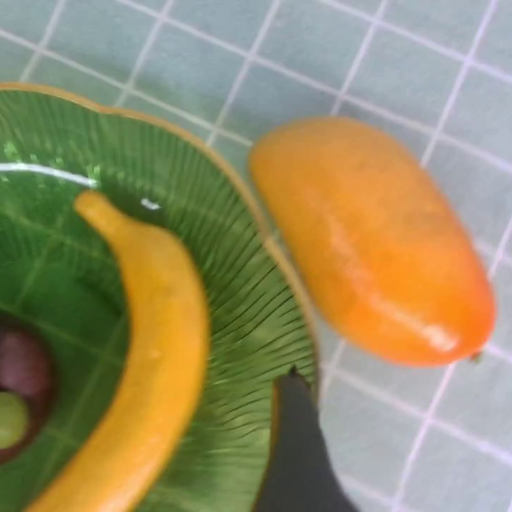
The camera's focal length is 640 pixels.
[INFO] object width the mango: 6.6 cm
[INFO] the mango actual length: 11.4 cm
[INFO] the mango observed depth: 25.8 cm
